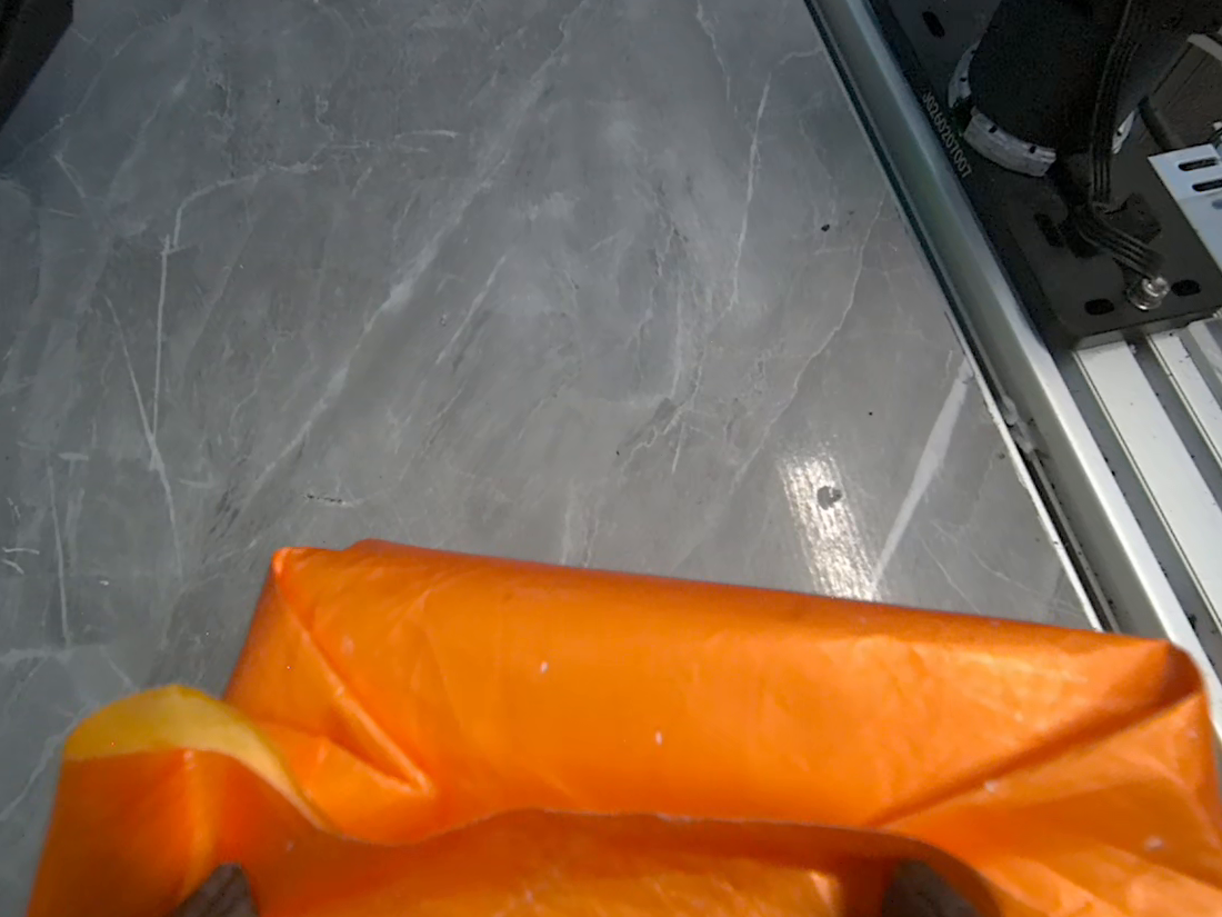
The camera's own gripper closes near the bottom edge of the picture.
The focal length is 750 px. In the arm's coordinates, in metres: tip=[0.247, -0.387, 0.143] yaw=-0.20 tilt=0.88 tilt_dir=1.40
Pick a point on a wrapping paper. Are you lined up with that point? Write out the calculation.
Wrapping paper: pixel (685, 708)
Where the gripper would land if it went straight down: (576, 904)
Error right in the picture ≈ 0.016 m
Error up in the picture ≈ 0.023 m
Picture right, in the arm's axes = (cos(yaw), sin(yaw)) = (cos(-0.20), sin(-0.20)) = (0.980, -0.199)
Picture up, in the arm's axes = (-sin(yaw), cos(yaw)) = (0.199, 0.980)
Move = error right * picture right + error up * picture up = 0.016 * (0.980, -0.199) + 0.023 * (0.199, 0.980) = (0.020, 0.019) m
Target = tip + move = (0.247, -0.387) + (0.020, 0.019) = (0.267, -0.368) m
Distance to move = sqrt(0.020^2 + 0.019^2) = 0.028 m
Lined up (within 0.02 m)? 0.028 >= 0.02, so no
